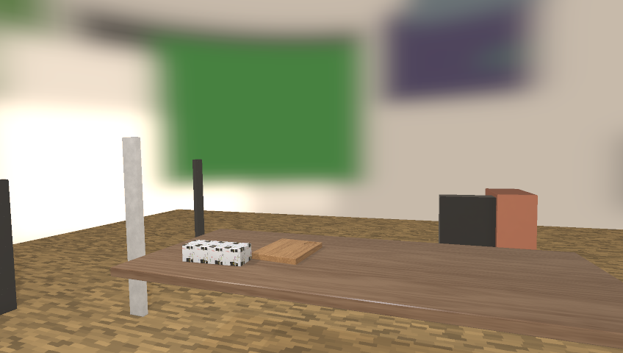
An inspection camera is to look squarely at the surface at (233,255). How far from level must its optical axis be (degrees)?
Around 0°
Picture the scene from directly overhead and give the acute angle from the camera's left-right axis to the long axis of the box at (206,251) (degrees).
Around 16°
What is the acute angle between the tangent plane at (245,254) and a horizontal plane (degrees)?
Around 90°
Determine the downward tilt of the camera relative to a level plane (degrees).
Around 3°
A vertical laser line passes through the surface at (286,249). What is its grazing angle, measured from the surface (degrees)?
Around 90°
